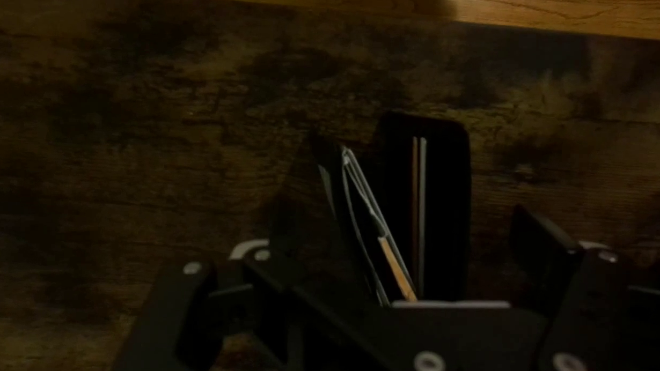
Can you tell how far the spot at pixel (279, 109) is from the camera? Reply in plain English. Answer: 24.6 cm from the camera.
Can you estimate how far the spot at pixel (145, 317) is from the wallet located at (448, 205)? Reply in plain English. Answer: Approximately 20.1 cm.
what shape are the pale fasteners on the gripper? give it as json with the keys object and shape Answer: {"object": "pale fasteners on the gripper", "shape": "round"}
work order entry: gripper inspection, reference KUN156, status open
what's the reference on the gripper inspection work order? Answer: it's KUN156
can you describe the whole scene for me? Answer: it's a dim view looking down at a dark, worn-looking wood-grain surface, with a lighter wooden strip along the top edge. a dark wallet-like item stands partly open near the middle, with thin cards or papers showing inside. black gripper parts with pale round fasteners cover the bottom of the view.
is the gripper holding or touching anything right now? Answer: it doesn't look like it's gripping anything, though its parts hide the lower end of the dark item so contact is hard to rule out.
